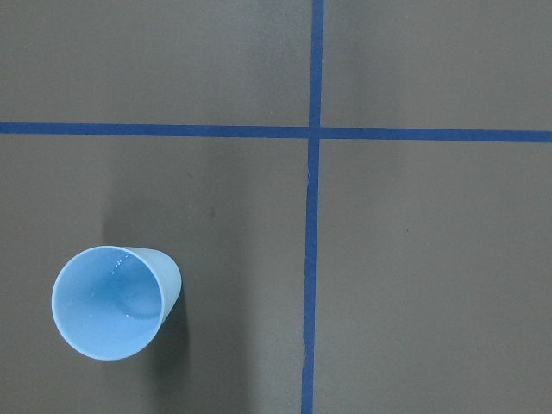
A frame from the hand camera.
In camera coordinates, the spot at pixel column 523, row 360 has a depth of 34 cm.
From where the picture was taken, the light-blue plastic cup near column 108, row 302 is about 33 cm away.
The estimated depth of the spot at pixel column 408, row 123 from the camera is 35 cm.
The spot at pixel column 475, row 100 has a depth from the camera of 35 cm.
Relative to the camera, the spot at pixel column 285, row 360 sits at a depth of 35 cm.
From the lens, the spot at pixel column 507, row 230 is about 34 cm away.
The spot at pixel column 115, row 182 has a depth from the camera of 35 cm.
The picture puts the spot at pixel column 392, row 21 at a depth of 35 cm.
